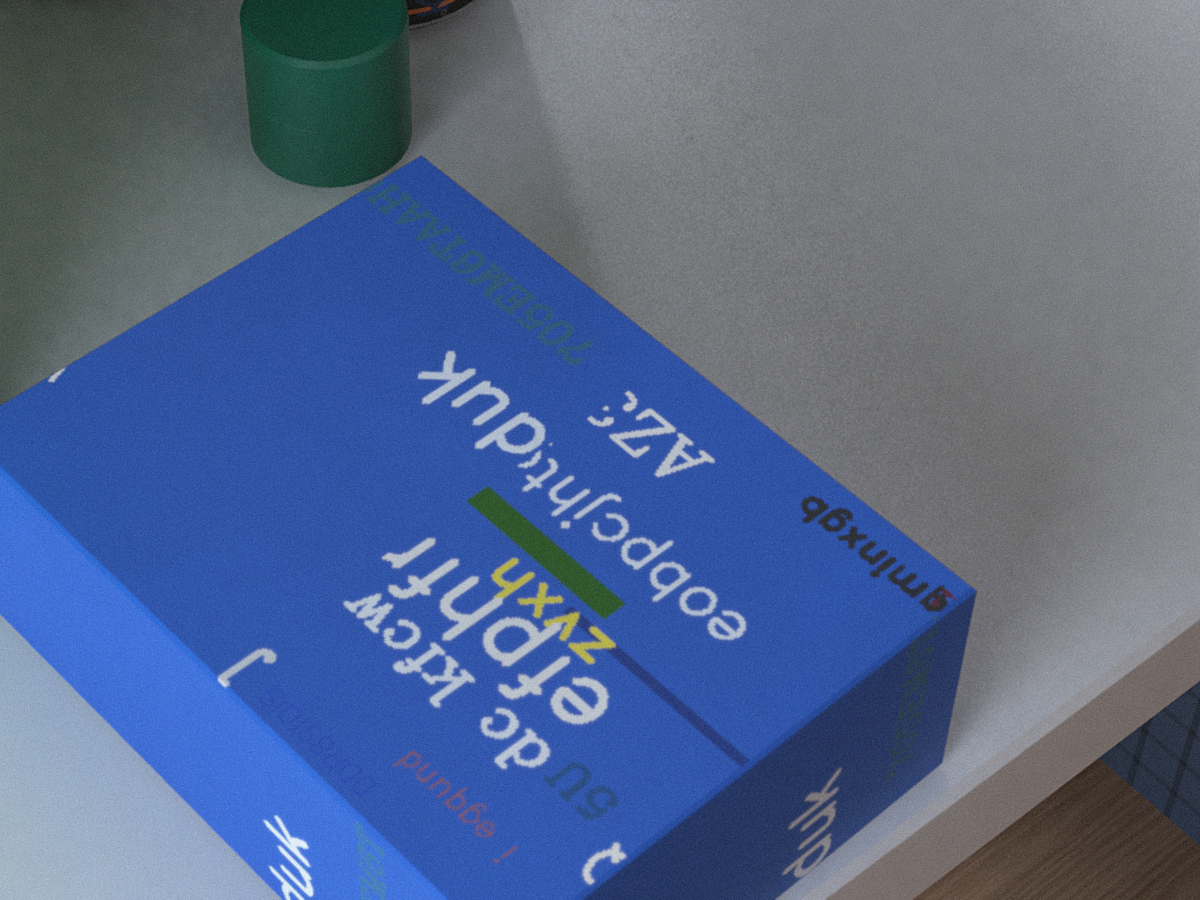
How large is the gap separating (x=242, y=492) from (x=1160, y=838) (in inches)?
34.45

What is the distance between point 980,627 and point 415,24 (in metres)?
0.204

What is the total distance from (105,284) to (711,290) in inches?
5.06

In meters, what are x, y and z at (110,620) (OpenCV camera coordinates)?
(-0.085, 0.030, 0.486)

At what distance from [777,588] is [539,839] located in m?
0.065

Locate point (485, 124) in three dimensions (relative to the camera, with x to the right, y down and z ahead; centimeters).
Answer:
(-2.6, -7.3, 63.1)

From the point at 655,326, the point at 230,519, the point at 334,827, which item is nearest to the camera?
the point at 334,827

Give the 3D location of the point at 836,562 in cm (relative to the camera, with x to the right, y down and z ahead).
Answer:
(4.1, 1.9, 48.1)

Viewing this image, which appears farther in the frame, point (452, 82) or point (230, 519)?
point (452, 82)

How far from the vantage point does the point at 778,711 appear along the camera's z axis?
1.510ft

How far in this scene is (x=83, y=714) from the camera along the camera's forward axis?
521mm

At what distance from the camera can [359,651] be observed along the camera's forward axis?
46.6 centimetres

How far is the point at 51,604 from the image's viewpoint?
1.664ft

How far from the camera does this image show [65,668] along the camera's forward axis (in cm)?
52.1

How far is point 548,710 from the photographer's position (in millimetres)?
459

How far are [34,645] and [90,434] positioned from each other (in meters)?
0.053

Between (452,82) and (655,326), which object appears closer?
(655,326)

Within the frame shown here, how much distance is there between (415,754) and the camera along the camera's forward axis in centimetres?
45.3

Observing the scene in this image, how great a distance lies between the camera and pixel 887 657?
0.469 m

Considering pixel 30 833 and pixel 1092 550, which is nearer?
pixel 30 833

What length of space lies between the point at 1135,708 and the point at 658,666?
0.423 feet

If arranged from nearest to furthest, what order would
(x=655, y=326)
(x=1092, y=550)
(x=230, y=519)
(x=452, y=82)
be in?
(x=230, y=519)
(x=1092, y=550)
(x=655, y=326)
(x=452, y=82)

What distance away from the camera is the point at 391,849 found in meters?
0.441
